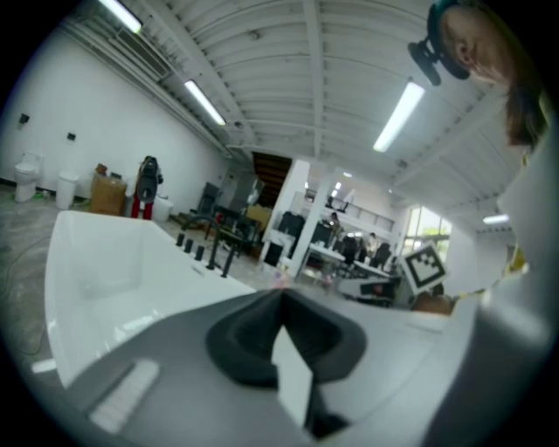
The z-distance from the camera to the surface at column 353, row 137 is 182.2 cm.
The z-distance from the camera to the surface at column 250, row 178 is 342.2 cm.
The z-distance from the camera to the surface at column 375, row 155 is 211.8 cm.
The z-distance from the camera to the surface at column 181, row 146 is 267.0 cm.
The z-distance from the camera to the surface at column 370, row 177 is 252.1 cm.
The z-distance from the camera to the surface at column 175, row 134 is 237.2 cm.
